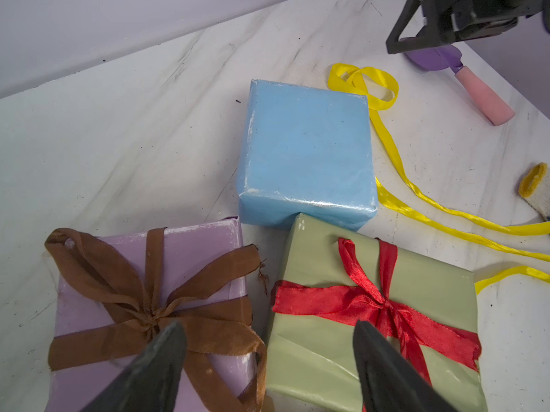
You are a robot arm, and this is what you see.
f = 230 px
Along the approach direction, how far must the gripper still advance to reach the bare light blue box at (305, 153) in inches? Answer: roughly 6.3 inches
What lateral offset separates the bare light blue box at (305, 153) from the gripper's fingertips in inches? Answer: right by 1.2 inches
Give the vertical distance between the gripper's pointing direction and the bare light blue box at (305, 153) in the hand-mounted camera view. Report lengths in inches. Answer: up by 1.0 inches
Could you tell me how far to the left or right the lilac box at (195, 250) is from the fingers in inches? Answer: left by 2.5 inches
Along the approach direction, how far must the gripper still advance to reach the lilac box at (195, 250) in inches? Answer: roughly 3.4 inches
